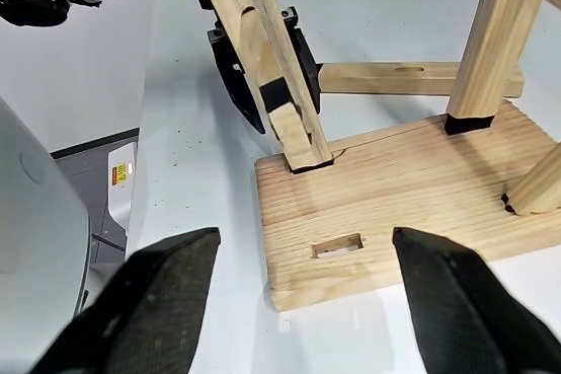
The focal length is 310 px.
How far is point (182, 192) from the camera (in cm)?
29.6
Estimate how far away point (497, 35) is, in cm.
20.0
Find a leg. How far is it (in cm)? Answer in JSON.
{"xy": [509, 6], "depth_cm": 18.5}
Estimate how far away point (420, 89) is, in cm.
33.0
